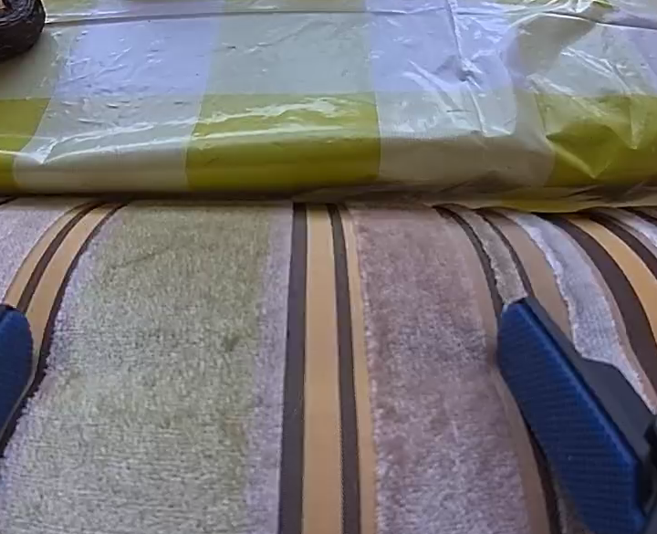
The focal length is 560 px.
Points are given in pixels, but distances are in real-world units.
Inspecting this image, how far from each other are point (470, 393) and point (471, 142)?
82mm

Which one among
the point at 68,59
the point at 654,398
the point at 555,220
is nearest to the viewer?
the point at 654,398

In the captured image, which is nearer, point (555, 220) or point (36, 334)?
point (36, 334)

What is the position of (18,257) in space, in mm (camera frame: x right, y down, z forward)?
(-82, 0, 135)

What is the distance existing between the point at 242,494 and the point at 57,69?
168 mm

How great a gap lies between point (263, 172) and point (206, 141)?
0.065 ft

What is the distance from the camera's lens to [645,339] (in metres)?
0.127

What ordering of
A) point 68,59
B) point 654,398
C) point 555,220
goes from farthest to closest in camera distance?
point 68,59
point 555,220
point 654,398

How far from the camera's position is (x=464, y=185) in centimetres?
16.9

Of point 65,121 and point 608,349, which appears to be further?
point 65,121

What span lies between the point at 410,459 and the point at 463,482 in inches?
0.45

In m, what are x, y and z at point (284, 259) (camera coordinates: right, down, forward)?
(-0.011, -0.002, 0.142)

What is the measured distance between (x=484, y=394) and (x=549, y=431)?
0.067 ft

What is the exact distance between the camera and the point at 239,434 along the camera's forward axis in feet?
0.354

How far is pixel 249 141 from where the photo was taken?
0.163 meters

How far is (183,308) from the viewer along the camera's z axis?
0.129m

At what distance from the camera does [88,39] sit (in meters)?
0.194

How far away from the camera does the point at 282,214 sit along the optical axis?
15.4 cm

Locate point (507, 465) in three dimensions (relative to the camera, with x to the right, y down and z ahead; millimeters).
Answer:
(36, 41, 104)

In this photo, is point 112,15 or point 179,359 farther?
point 112,15

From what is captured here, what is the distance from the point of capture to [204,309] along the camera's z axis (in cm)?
12.9

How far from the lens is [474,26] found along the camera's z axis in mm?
197

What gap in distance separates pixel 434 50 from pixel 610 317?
11.3 cm
